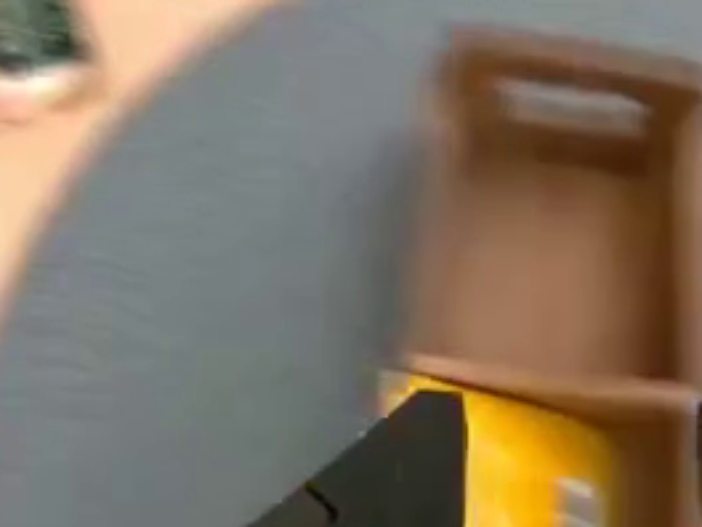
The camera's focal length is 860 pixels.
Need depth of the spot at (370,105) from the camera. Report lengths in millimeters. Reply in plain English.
The spot at (370,105) appears at a camera distance of 273 millimeters.

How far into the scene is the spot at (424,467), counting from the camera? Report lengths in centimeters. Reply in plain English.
In this image, the depth of the spot at (424,467) is roughly 8.2 centimeters.

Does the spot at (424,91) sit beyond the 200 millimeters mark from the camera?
Yes

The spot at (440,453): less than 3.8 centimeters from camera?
No

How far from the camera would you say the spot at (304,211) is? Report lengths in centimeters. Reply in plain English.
The spot at (304,211) sits 26.2 centimeters from the camera.

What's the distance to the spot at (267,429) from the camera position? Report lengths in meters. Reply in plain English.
The estimated depth of the spot at (267,429) from the camera is 0.242 meters.

